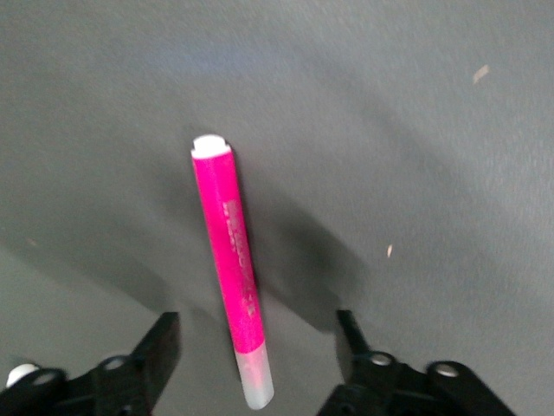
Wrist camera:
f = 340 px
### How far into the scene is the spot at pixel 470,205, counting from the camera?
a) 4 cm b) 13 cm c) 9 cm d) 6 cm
b)

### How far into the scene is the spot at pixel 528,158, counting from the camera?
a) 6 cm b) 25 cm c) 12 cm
c)

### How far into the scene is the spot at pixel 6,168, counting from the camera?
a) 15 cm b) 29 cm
a)

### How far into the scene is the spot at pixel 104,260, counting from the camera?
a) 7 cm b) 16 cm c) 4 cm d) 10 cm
b)

